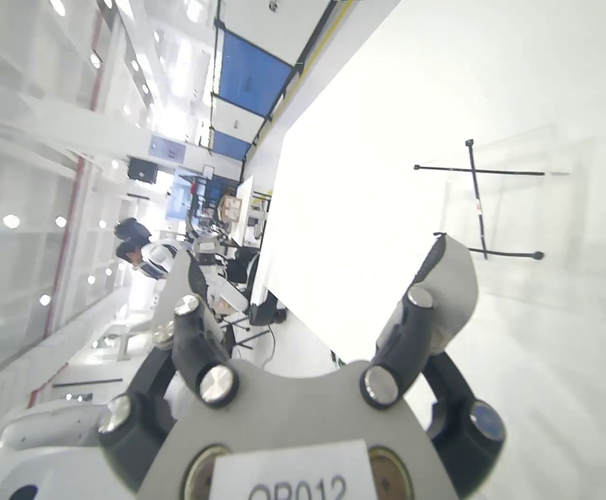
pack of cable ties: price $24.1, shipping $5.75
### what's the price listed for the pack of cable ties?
$24.1

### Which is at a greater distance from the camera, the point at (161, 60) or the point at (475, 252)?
point at (161, 60)

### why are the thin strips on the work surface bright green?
they're black, not green

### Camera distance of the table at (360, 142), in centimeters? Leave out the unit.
39.6

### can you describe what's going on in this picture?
a two-fingered gripper is held over a pale work surface with a few thin black strips that look like zip ties on it. the view is turned sideways, showing a bright, busy indoor workspace with blue and white panels, cluttered desks and someone in the background.

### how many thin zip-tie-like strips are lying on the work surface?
there are three of them.

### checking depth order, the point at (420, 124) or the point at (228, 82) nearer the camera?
point at (420, 124)

